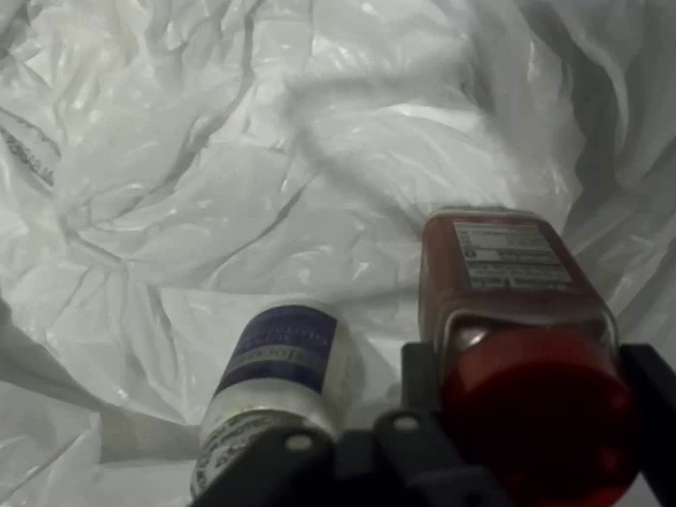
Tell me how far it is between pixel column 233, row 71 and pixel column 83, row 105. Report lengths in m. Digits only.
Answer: 0.053
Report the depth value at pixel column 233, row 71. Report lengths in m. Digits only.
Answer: 0.232
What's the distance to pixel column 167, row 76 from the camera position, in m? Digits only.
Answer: 0.236
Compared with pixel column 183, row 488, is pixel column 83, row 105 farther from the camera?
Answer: Nope
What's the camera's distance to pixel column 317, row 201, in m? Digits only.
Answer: 0.246
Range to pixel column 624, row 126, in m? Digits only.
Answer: 0.216
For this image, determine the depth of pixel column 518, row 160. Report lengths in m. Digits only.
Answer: 0.231
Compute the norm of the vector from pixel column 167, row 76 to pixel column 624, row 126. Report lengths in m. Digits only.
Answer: 0.145
